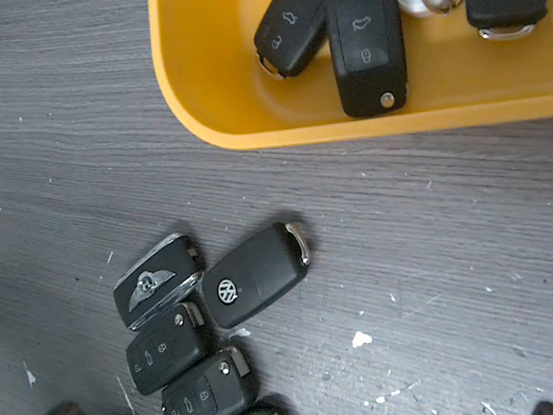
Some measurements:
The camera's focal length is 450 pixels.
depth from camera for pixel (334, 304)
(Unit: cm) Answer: 24.4 centimeters
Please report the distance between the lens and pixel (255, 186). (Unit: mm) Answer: 267 millimeters
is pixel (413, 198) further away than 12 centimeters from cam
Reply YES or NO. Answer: YES
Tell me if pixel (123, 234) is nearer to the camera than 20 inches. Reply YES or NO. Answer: YES
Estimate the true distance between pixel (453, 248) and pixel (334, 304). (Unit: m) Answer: 0.070 meters
